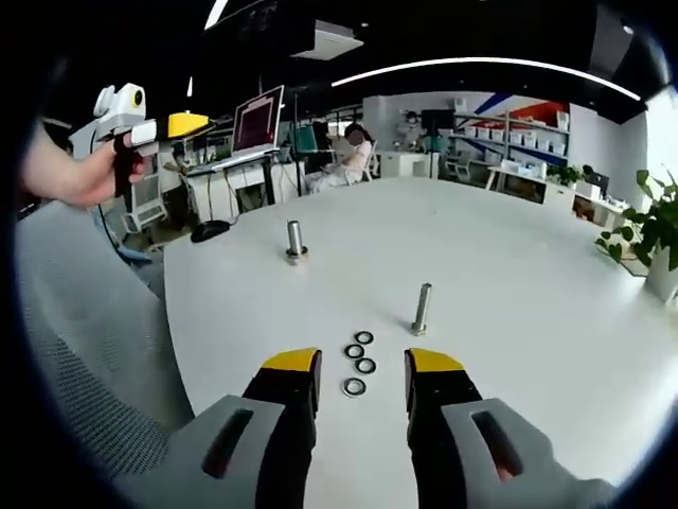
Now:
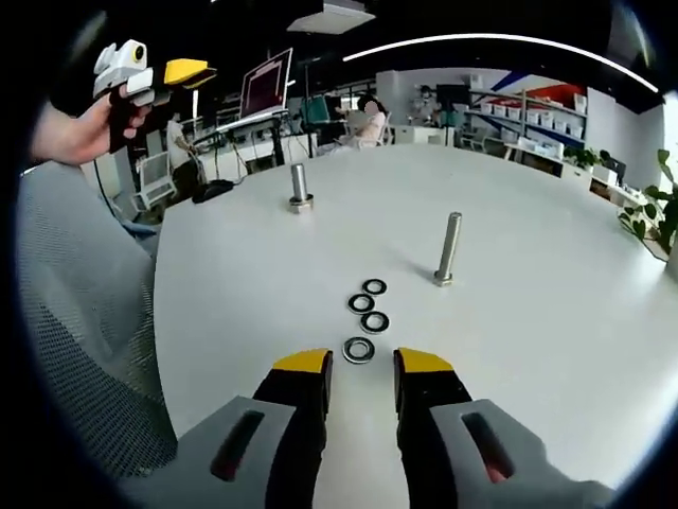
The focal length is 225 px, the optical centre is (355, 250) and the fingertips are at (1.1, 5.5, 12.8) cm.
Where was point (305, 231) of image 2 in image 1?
[302, 283]
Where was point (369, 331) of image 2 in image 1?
[361, 373]
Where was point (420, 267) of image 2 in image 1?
[400, 319]
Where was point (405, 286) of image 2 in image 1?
[388, 337]
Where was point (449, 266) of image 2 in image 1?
[424, 319]
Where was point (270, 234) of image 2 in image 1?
[271, 285]
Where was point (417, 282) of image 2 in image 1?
[399, 333]
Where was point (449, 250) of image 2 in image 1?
[423, 308]
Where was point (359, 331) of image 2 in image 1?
[353, 373]
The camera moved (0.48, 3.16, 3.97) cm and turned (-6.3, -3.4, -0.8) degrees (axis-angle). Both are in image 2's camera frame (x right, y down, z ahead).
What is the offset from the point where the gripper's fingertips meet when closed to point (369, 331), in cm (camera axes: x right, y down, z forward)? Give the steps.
Same point in image 1: (361, 373)
Lens distortion: too large to triangulate
Depth by eye ~ 13.2 cm
Right of the camera ~ 0.8 cm
Down from the camera ~ 5.0 cm
Offset = (right, down, depth) - fingertips = (0.8, 5.0, 13.2) - (1.1, 5.5, 12.8) = (-0.3, -0.5, 0.4) cm
Between the fingers? yes
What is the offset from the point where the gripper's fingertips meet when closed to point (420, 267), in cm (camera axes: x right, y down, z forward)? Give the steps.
Same point in image 1: (400, 319)
Lens distortion: too large to triangulate
Depth by eye ~ 18.4 cm
Right of the camera ~ 5.5 cm
Down from the camera ~ 1.4 cm
Offset = (right, down, depth) - fingertips = (5.5, 1.4, 18.4) - (1.1, 5.5, 12.8) = (4.4, -4.1, 5.6) cm
Between the fingers? no
